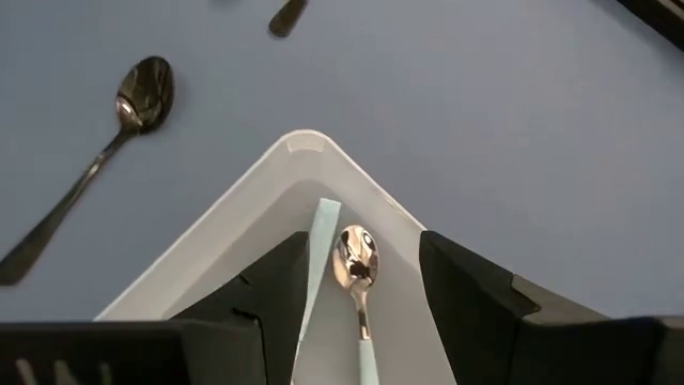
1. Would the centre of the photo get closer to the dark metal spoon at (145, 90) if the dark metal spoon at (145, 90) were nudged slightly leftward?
No.
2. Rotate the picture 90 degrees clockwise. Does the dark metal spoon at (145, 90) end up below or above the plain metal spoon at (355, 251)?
Above.
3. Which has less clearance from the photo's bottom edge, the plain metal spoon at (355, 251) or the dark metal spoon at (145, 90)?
The plain metal spoon.
